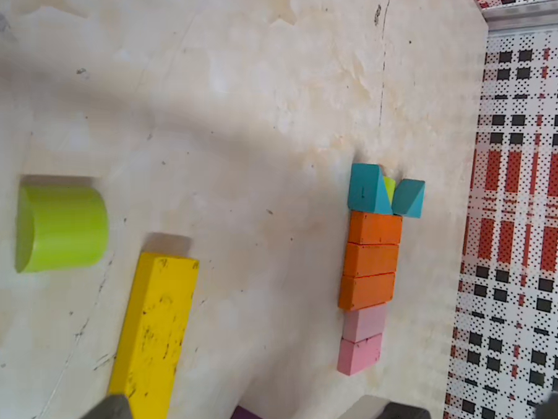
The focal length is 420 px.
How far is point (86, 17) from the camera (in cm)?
18.9
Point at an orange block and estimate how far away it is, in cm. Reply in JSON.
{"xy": [371, 228], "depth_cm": 40.2}
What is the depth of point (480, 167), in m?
0.749
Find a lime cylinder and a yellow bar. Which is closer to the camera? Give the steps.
Lime cylinder: pixel (62, 238), depth ≈ 17.3 cm
Yellow bar: pixel (164, 276), depth ≈ 21.8 cm
Depths: 17.3 < 21.8
Closer: lime cylinder
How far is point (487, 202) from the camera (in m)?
0.735
